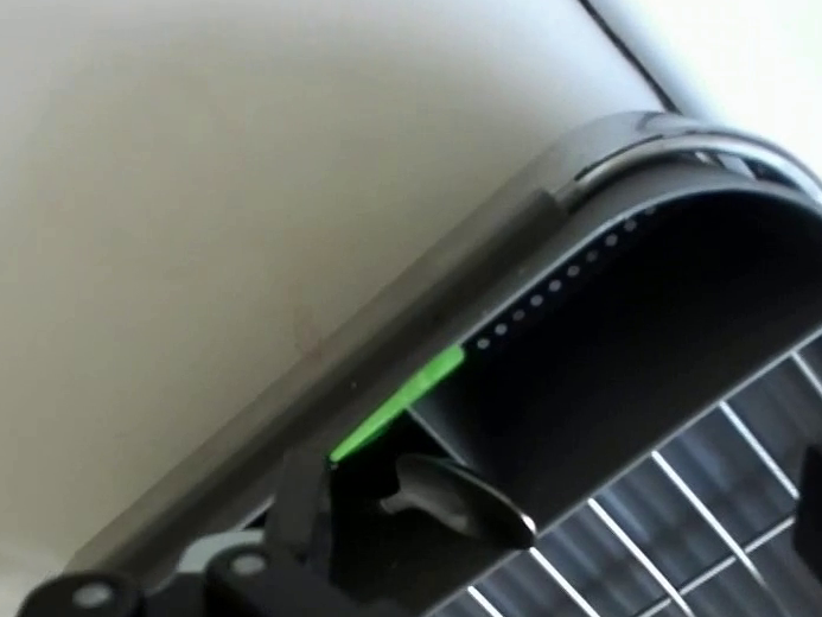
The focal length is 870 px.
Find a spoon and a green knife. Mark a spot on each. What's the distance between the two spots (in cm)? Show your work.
Spoon: pixel (476, 509), depth ≈ 22.6 cm
Green knife: pixel (399, 404), depth ≈ 20.2 cm
Gap across the image ≈ 3.5 cm
Depth gap = 22.6 - 20.2 = 2.4 cm
Distance = sqrt(gap across the image^2 + depth gap^2) = sqrt(3.5^2 + 2.4^2) = 4.2 cm
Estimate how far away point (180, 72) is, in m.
0.33
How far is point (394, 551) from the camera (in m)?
0.24
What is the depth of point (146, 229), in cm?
35.4
